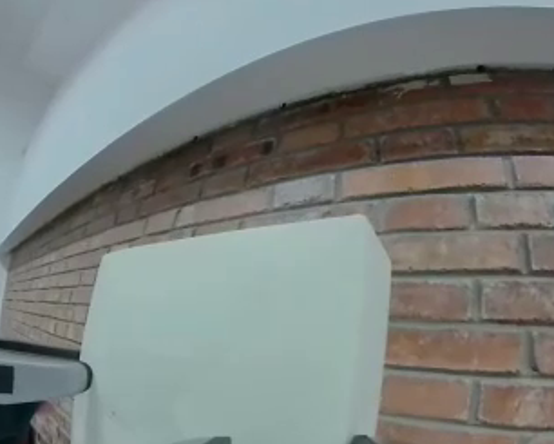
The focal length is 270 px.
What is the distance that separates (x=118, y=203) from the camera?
810 mm

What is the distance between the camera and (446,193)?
0.346 meters

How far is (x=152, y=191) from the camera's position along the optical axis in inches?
28.22

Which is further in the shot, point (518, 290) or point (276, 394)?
point (518, 290)

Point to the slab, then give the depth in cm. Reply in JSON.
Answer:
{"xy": [236, 354], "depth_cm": 10.9}

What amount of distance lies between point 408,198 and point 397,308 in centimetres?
15.5

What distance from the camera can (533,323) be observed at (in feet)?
0.739

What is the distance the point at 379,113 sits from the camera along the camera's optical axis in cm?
45.6

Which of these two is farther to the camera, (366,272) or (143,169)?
(143,169)

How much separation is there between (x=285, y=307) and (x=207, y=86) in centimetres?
48.4

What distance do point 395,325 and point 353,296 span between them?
24.4 centimetres

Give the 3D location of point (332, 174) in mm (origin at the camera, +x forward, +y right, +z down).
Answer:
(448, 87, -77)

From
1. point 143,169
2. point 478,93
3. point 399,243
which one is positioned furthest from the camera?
point 143,169

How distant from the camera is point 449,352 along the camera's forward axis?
0.257 metres

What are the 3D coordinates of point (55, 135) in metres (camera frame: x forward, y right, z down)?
(1.265, -1.140, -0.526)

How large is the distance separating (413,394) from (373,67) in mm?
469

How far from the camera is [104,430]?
0.132 meters

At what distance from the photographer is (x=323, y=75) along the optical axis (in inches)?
17.68
